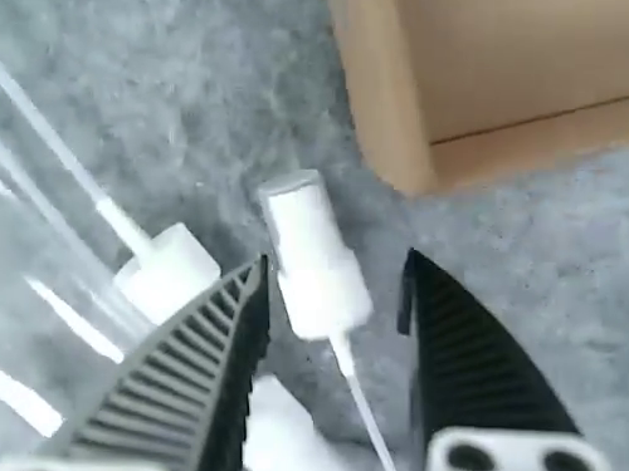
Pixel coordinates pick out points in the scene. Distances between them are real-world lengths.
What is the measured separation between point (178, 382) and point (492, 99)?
0.358 ft

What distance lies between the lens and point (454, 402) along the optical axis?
8.7 centimetres

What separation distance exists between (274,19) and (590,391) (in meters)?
0.140

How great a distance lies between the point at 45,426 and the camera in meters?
0.163

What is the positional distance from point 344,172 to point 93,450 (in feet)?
0.309

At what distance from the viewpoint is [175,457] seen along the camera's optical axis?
0.257 ft

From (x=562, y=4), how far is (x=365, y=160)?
6.7 centimetres

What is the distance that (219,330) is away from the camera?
4.10 inches

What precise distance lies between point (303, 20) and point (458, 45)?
41 mm

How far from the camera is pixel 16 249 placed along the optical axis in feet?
0.503

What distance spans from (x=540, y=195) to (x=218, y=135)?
0.294ft

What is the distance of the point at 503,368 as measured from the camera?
0.308 feet

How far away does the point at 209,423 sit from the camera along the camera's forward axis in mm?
84

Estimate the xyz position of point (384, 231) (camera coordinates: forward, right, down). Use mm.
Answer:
(156, 19, -1)

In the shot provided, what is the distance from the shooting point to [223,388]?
9.2 cm

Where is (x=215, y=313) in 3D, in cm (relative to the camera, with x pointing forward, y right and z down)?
(10.7, -1.8, 1.5)

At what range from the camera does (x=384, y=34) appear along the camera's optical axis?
9.5 centimetres

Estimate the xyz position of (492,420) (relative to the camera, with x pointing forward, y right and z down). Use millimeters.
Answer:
(83, 26, 27)
